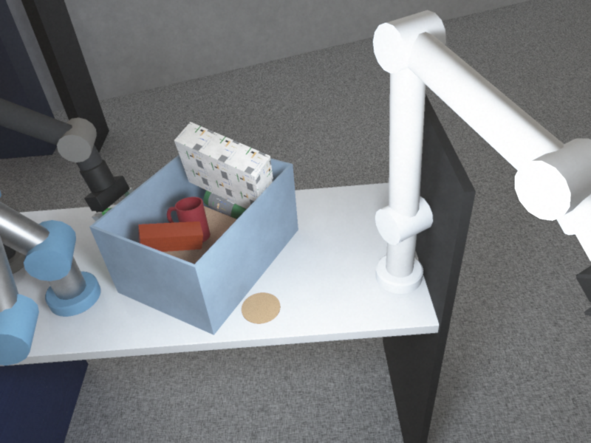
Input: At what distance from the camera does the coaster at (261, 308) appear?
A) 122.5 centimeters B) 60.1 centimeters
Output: A)
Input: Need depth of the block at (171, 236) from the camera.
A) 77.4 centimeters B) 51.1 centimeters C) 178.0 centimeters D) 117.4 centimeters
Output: D)
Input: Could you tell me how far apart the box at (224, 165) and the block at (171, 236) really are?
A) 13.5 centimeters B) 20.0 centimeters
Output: B)
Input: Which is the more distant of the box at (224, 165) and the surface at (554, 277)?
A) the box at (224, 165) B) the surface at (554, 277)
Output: B)
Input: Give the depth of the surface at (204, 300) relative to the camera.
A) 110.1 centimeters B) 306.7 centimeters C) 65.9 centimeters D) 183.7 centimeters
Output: A)
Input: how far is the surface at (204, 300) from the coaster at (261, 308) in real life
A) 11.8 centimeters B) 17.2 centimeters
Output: B)
